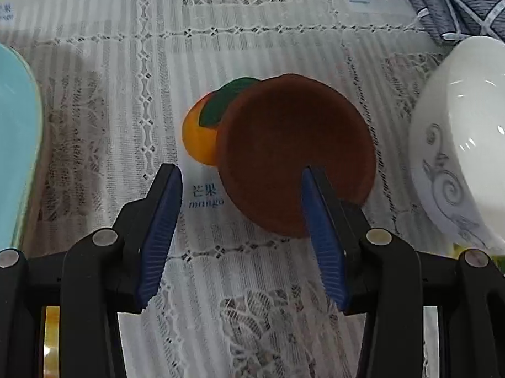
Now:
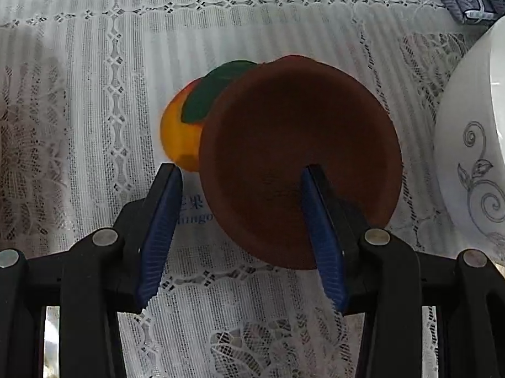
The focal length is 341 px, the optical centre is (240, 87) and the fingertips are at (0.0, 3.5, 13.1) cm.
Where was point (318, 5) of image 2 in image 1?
[312, 31]
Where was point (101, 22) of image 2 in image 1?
[132, 44]
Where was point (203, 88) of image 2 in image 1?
[216, 99]
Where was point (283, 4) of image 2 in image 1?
[282, 31]
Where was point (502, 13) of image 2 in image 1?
[475, 34]
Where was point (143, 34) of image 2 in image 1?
[167, 55]
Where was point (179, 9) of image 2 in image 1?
[196, 34]
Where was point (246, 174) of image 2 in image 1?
[252, 166]
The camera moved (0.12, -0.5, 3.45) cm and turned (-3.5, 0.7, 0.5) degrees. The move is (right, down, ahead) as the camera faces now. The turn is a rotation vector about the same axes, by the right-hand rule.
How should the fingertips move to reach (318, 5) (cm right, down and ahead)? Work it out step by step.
In image 1: (312, 31)
Lens distortion: too large to triangulate
Estimated depth ≈ 17.4 cm
Right of the camera ≈ 4.1 cm
Down from the camera ≈ -4.4 cm
Offset = (right, down, depth) − fingertips = (4.1, -4.4, 17.4) − (0.0, 3.5, 13.1) = (4.1, -7.9, 4.3) cm
If I closed now, would that point be between the fingertips? no
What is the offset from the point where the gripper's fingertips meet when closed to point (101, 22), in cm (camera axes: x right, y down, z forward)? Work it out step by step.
In image 1: (132, 44)
Lens distortion: too large to triangulate
Estimated depth ≈ 14.7 cm
Right of the camera ≈ -6.5 cm
Down from the camera ≈ -3.0 cm
Offset = (right, down, depth) − fingertips = (-6.5, -3.0, 14.7) − (0.0, 3.5, 13.1) = (-6.5, -6.5, 1.6) cm
If I closed now, would that point be between the fingertips? no
